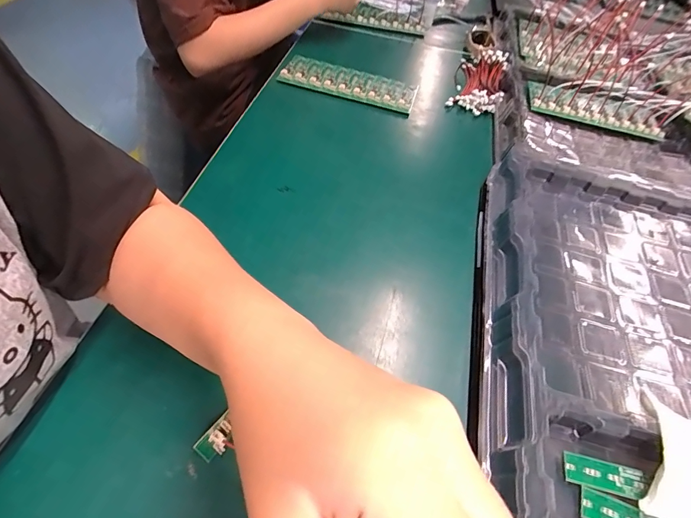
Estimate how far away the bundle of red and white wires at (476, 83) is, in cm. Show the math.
Opposite edges: (494, 48), (474, 115)
Actual span ≈ 11.0 cm
Span in the image = √((494 − 474)² + (115 − 48)²) = 70 px
Focal length ≈ 380 px
Depth = focal length × actual span / span in the image = 380 × 11.0 / 70 = 59.7 cm
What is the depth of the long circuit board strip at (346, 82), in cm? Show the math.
Opposite edges: (284, 66), (413, 101)
Actual span ≈ 20.0 cm
Span in the image = √((413 − 284)² + (101 − 66)²) = 134 px
Depth = focal length × actual span / span in the image = 380 × 20.0 / 134 = 56.7 cm
